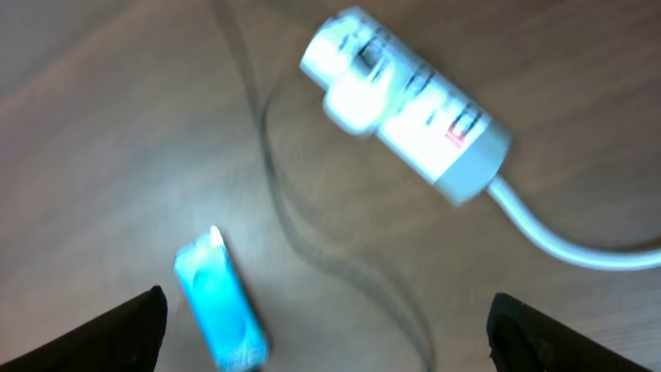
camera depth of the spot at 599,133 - 27.6 centimetres.
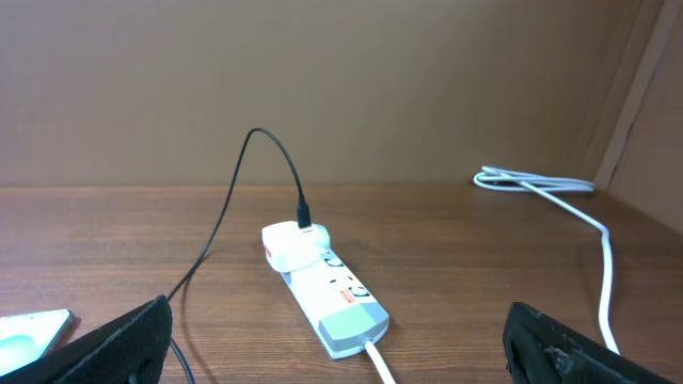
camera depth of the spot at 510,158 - 64.8 centimetres.
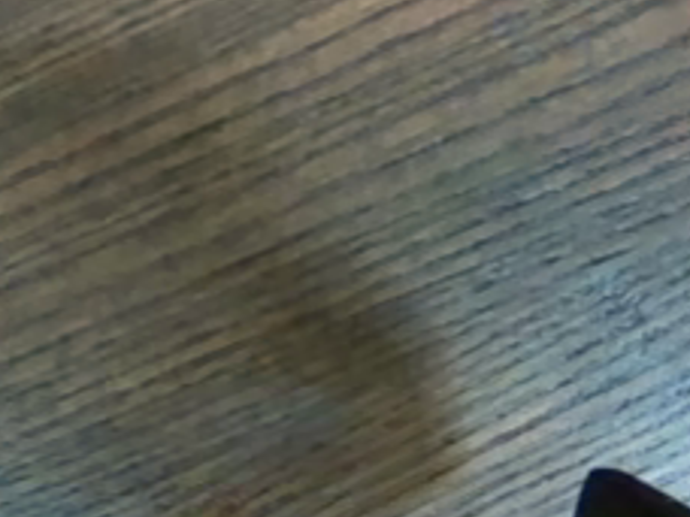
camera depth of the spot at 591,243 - 12.4 centimetres.
